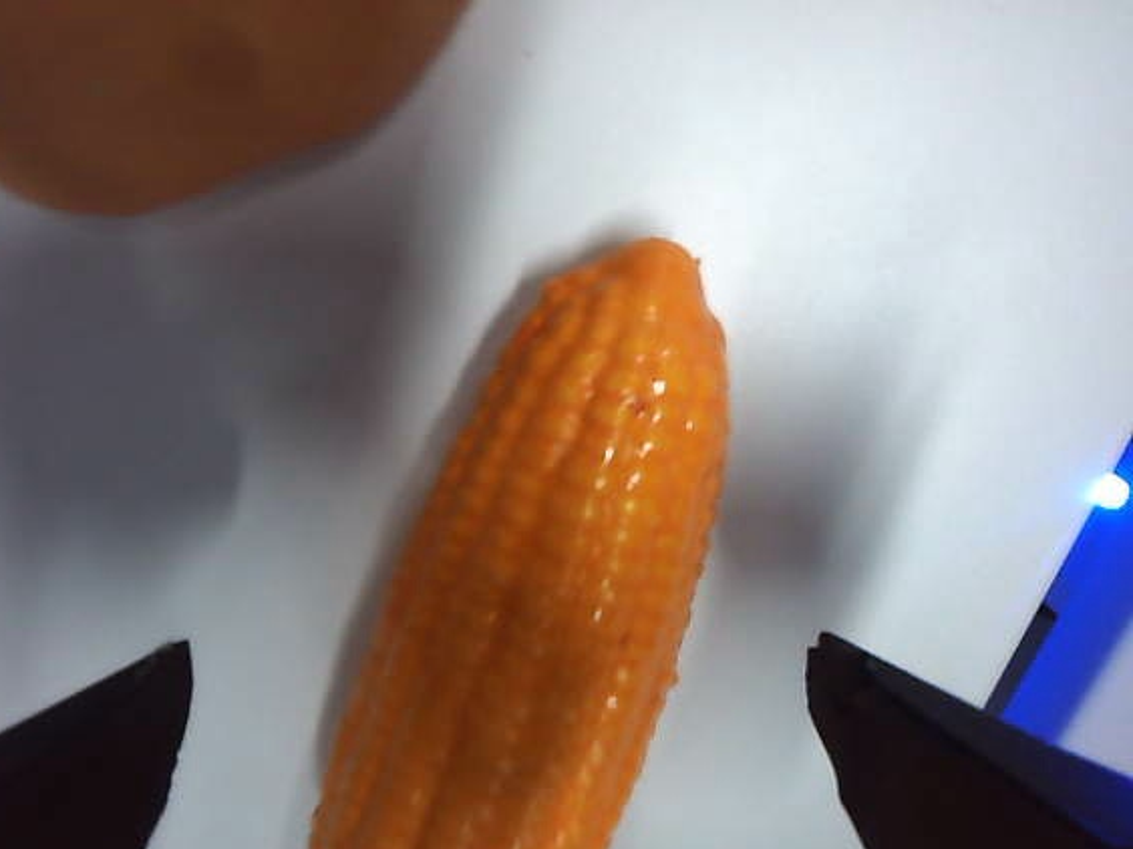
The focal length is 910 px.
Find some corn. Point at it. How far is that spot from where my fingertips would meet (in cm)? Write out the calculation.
Where the fingertips would meet: at (503, 668), depth ≈ 13.3 cm
Corn: at (532, 622), depth ≈ 14.3 cm
Ahead = object depth - fingertip depth = 14.3 - 13.3 = 1.0 cm
Right of the fingertips ≈ 0.4 cm
Down from the fingertips ≈ -0.5 cm
Straight-line distance = √(ahead² + right² + down²) = √(1.0² + 0.4² + (-0.5)²) = 1.2 cm
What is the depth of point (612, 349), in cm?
14.2
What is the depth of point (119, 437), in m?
0.188
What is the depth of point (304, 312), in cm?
17.6
